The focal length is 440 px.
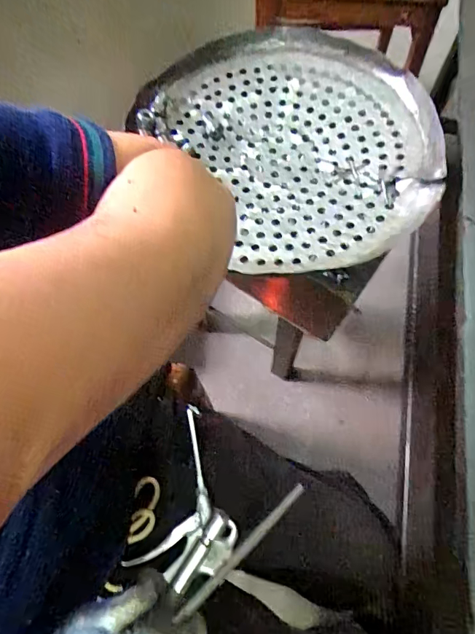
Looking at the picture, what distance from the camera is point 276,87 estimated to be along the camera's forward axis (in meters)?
0.627

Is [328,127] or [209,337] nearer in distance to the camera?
[328,127]

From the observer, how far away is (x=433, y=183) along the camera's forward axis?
503 millimetres

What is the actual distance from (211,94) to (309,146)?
0.163m

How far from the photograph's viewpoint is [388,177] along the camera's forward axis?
54.5 cm

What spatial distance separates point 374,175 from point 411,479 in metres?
0.542

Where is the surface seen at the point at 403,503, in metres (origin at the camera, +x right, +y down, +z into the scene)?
(0.294, 0.330, 0.771)

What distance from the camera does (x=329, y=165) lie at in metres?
0.577

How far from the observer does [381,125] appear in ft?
1.942

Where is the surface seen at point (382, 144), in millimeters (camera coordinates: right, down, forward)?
(186, -222, 561)

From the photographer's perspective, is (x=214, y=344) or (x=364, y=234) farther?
(x=214, y=344)

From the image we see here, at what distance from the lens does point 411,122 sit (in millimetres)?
587

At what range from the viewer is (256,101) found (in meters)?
0.616

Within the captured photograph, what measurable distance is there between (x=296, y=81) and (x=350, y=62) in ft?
0.243

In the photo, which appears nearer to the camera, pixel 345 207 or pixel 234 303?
pixel 345 207

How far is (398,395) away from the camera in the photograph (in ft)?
2.981

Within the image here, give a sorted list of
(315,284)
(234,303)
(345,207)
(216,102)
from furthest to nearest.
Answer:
(234,303) → (216,102) → (345,207) → (315,284)

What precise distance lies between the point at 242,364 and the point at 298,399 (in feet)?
0.493

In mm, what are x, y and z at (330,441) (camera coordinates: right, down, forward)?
(202, 270, 949)

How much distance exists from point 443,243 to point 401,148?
44.8 cm

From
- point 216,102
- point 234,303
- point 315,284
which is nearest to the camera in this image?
point 315,284

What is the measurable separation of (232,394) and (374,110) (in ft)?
2.150

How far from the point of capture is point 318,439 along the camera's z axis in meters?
0.958
